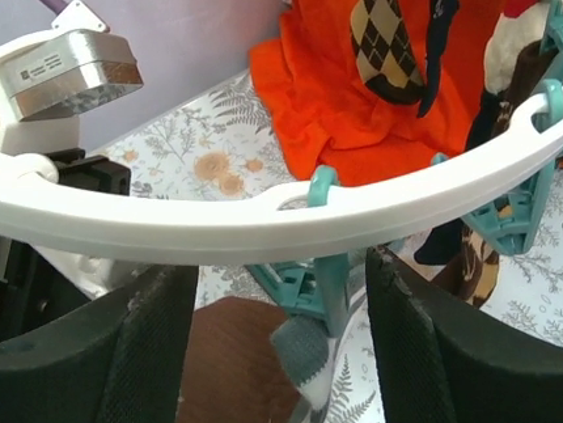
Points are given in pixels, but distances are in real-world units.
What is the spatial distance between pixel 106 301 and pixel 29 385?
0.147ft

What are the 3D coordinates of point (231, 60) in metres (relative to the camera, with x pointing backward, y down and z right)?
(-0.773, -0.229, -0.077)

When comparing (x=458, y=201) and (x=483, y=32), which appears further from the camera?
(x=483, y=32)

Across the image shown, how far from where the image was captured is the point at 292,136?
2.109ft

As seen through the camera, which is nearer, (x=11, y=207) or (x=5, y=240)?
(x=11, y=207)

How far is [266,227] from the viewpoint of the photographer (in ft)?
0.325

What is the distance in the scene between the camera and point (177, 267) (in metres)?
0.126

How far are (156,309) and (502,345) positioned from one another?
2.58 inches

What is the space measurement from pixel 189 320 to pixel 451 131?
20.47 inches

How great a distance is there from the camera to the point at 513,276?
0.527 meters

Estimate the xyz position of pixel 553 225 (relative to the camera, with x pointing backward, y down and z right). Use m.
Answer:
(-0.549, 0.015, 0.292)

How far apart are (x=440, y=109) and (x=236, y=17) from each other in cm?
32.1

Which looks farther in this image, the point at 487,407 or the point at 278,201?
the point at 278,201

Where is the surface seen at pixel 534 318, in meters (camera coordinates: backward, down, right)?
(-0.503, 0.105, 0.247)

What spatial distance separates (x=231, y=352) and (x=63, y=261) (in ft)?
0.362

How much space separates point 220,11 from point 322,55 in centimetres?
15.4

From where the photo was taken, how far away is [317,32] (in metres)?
0.679

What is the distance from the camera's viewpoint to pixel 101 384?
0.252 feet

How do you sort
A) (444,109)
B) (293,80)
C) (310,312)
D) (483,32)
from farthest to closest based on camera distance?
(293,80) → (444,109) → (483,32) → (310,312)

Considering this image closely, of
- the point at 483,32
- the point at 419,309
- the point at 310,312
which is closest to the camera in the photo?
the point at 419,309

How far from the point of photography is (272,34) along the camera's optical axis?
77.7 centimetres

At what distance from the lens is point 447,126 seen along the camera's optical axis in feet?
1.953

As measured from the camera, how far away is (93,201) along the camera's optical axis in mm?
103
